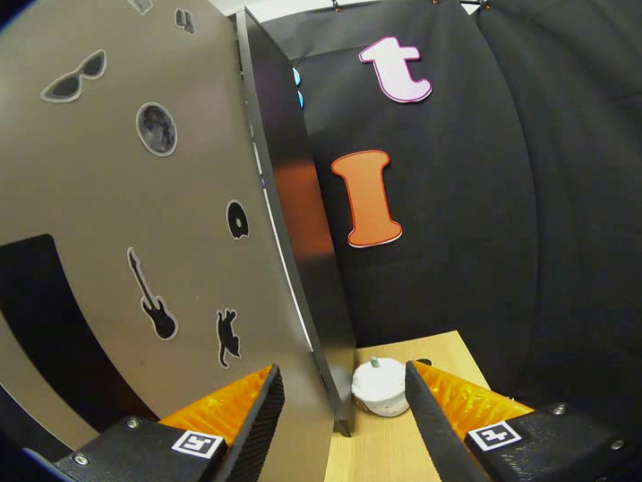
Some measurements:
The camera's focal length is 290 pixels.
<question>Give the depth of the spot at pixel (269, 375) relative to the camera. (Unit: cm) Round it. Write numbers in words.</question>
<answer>Thirteen centimetres.</answer>
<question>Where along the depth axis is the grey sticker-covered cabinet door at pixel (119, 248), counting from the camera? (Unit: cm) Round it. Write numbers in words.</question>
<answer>Fifteen centimetres.</answer>
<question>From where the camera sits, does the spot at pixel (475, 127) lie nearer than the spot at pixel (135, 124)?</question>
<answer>No.</answer>
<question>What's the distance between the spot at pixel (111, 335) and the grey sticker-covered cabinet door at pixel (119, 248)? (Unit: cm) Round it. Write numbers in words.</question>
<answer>Six centimetres.</answer>
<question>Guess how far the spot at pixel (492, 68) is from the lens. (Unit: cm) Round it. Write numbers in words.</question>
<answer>Seventy-two centimetres.</answer>
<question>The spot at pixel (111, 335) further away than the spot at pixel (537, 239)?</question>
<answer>No.</answer>
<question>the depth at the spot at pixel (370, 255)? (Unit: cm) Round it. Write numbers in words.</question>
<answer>Ninety-one centimetres.</answer>
